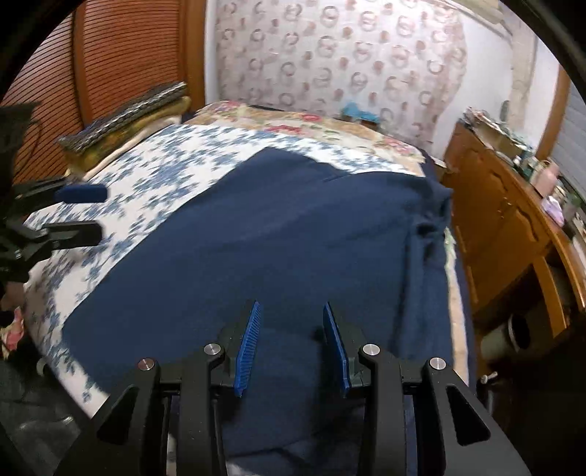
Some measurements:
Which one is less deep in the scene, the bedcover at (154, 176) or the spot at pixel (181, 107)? bedcover at (154, 176)
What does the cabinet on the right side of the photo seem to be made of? It seems to be made of brown wood.
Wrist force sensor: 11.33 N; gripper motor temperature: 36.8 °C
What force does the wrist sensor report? The wrist sensor reports a force of 11.33 N.
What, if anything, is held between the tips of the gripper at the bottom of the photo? Nothing that can be seen
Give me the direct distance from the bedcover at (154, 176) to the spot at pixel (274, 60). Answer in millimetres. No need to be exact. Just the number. 1941
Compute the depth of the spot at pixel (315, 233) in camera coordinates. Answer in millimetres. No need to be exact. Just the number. 182
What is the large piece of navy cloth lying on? The navy cloth is lying on a bed with a patterned cover.
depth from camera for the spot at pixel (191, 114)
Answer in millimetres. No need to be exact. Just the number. 1088
